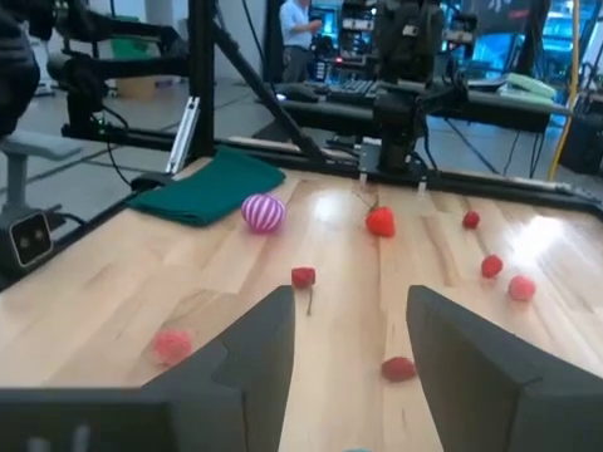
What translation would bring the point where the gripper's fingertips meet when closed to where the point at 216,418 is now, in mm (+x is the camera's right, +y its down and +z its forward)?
(-25, 3, -62)

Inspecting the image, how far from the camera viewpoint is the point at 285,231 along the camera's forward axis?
0.522 metres

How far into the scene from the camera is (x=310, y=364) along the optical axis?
0.313m

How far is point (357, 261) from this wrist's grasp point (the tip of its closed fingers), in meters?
0.362

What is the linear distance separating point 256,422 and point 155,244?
0.427 meters

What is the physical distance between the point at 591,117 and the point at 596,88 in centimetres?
32.1

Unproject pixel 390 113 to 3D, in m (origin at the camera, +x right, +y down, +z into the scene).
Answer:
(0.150, -0.190, 0.681)

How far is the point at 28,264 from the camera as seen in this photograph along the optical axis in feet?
1.262

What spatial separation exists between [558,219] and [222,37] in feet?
2.112

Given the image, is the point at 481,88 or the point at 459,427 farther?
the point at 481,88

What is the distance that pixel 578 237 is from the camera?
1.959 ft

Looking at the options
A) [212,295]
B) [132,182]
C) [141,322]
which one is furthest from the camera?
[132,182]

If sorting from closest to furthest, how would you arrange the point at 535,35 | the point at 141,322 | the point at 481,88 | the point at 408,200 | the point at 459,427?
1. the point at 459,427
2. the point at 141,322
3. the point at 408,200
4. the point at 481,88
5. the point at 535,35

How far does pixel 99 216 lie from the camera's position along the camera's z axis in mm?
502

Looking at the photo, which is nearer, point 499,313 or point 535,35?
point 499,313

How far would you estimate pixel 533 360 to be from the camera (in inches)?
2.49

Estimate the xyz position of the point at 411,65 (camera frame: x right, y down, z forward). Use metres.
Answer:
(0.170, -0.248, 0.621)

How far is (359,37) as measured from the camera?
54.9 centimetres

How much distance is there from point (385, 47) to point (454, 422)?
530 mm

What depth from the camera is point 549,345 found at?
0.358m

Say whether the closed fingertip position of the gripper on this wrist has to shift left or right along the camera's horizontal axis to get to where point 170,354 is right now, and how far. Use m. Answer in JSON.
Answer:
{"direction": "left", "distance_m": 0.110}

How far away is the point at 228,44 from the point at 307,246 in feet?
1.353

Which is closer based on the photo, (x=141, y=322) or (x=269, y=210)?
(x=141, y=322)

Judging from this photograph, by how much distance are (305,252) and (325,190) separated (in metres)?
0.227

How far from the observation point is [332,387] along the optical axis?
0.294 m

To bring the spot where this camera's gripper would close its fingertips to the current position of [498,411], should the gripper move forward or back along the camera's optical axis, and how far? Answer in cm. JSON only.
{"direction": "back", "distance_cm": 4.7}

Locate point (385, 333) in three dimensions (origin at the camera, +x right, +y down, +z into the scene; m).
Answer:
(0.074, 0.095, 0.355)
